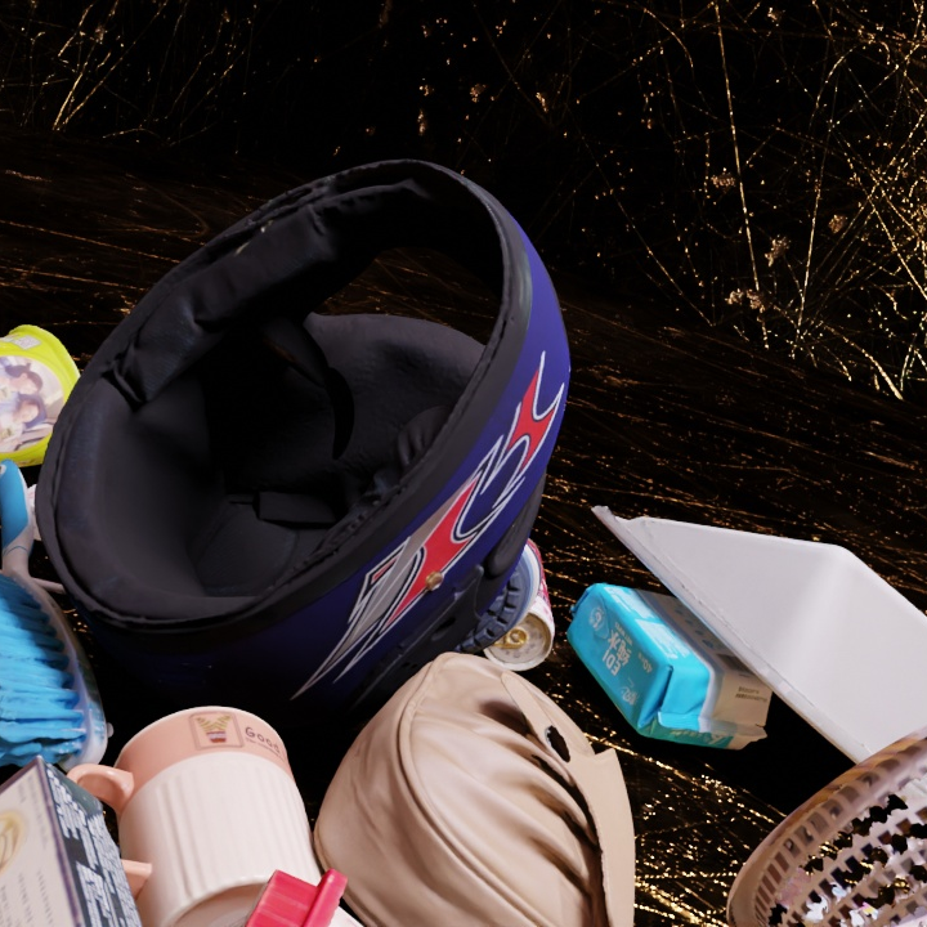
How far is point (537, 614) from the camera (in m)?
0.84
